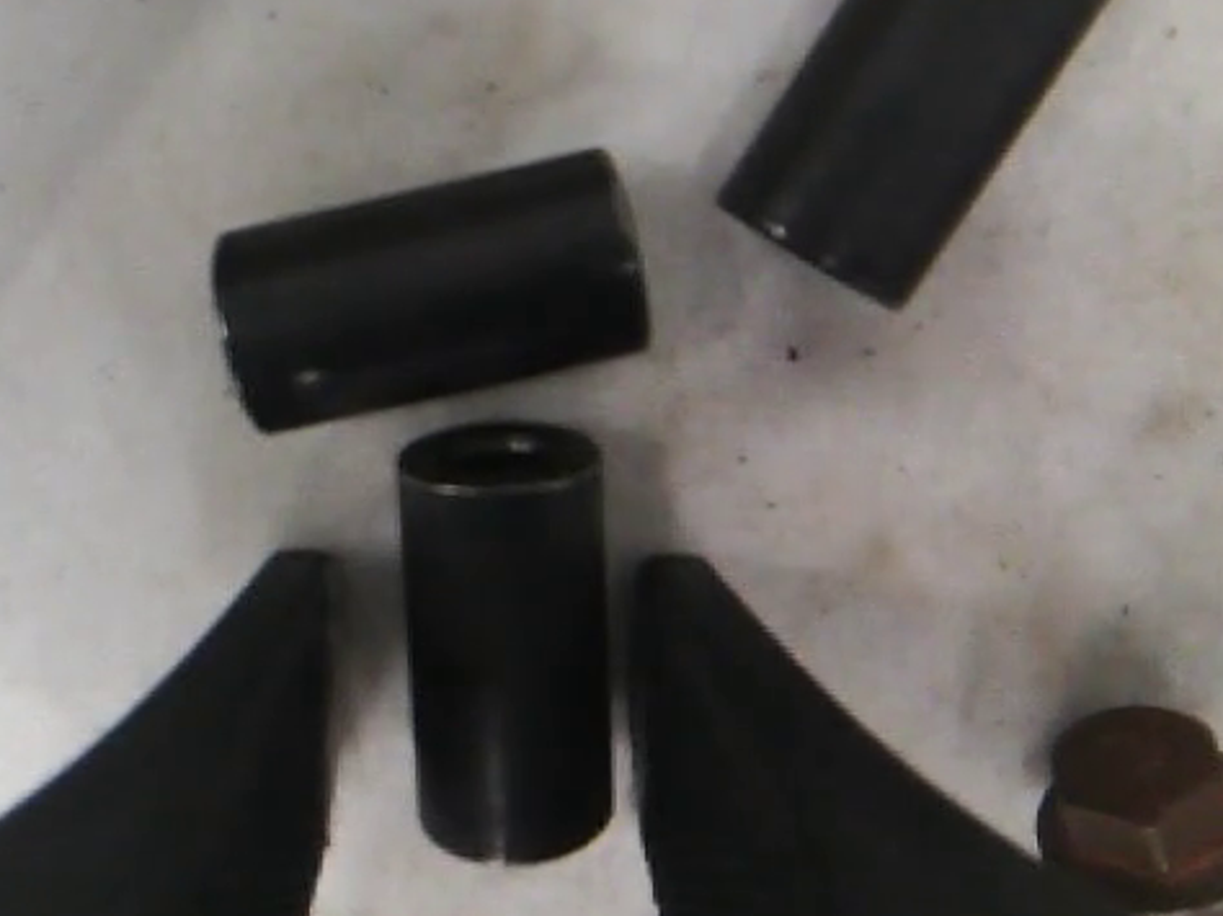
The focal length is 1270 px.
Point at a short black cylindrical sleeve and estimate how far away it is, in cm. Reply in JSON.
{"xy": [507, 677], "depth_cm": 10.7}
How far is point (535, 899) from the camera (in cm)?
13.3
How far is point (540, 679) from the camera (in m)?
0.107
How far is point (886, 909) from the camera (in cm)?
6.5
